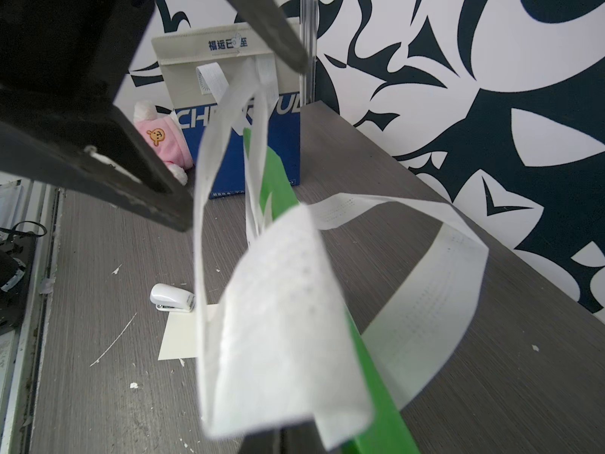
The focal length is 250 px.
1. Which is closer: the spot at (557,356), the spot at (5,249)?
The spot at (557,356), by the look of it.
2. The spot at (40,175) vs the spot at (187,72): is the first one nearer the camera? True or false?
True
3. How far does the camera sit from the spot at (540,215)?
Close to 16 inches.
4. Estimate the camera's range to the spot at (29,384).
The spot at (29,384) sits about 12 inches away.
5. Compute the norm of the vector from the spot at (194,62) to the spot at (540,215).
Close to 21 inches.
